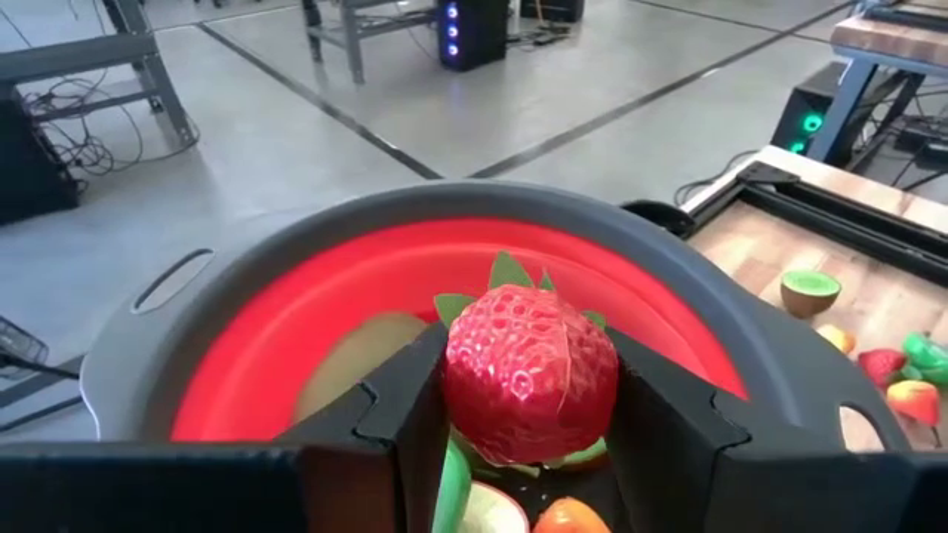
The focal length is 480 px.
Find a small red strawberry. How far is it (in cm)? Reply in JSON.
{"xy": [910, 394], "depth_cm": 37.8}
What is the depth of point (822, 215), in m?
0.578
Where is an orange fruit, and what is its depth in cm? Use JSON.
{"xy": [571, 510], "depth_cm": 15.9}
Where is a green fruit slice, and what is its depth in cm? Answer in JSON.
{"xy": [815, 283], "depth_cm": 46.1}
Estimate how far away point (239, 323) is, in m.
0.177
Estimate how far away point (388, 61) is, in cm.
358.0
